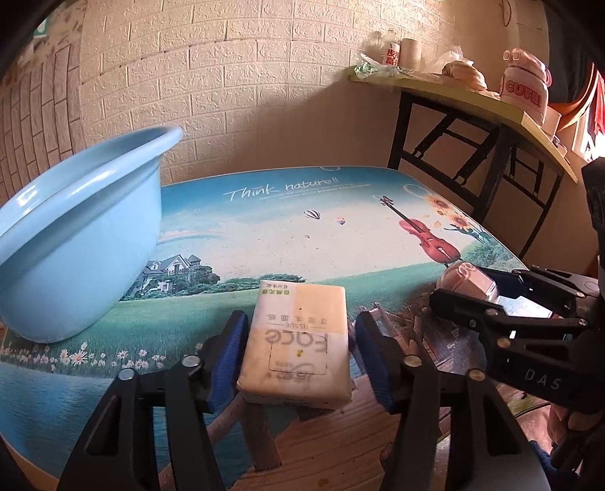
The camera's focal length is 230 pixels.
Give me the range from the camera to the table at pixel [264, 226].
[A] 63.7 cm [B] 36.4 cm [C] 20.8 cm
C
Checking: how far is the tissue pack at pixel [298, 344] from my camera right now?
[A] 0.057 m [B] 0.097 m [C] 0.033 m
B
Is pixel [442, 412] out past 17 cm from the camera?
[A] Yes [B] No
B
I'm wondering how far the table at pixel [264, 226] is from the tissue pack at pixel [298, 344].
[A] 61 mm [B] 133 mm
B
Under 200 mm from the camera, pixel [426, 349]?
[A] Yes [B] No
A
